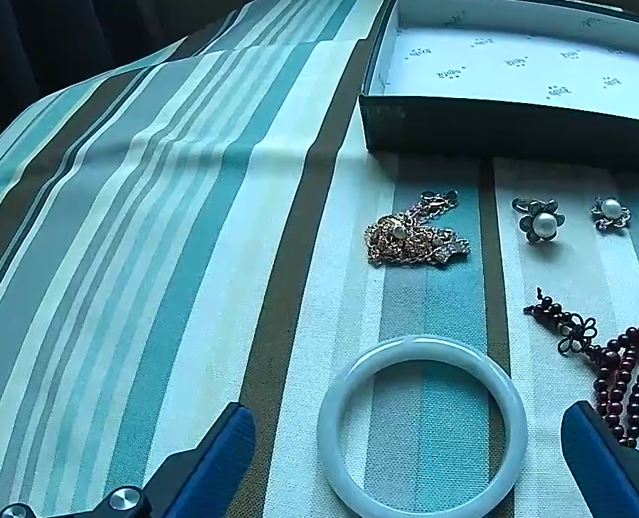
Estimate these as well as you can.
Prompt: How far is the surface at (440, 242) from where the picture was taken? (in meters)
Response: 0.181

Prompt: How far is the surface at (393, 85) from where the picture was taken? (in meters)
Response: 0.275

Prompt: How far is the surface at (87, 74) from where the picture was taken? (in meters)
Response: 0.673

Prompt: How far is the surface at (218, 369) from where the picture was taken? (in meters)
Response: 0.165

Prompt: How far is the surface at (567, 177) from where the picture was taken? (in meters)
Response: 0.199

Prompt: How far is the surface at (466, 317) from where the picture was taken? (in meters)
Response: 0.160

